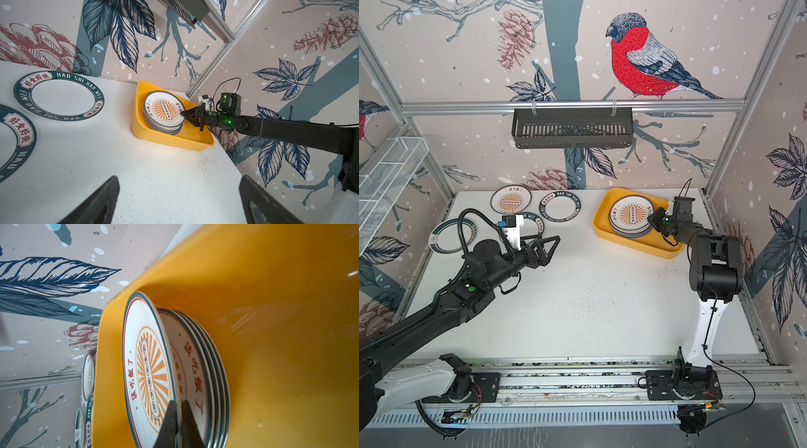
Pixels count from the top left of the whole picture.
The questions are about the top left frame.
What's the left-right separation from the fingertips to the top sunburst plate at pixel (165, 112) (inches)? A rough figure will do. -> left by 2
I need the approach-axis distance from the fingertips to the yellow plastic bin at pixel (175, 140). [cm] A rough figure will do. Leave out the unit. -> 27
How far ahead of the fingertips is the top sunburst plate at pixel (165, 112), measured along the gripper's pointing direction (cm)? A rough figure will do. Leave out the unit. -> 39
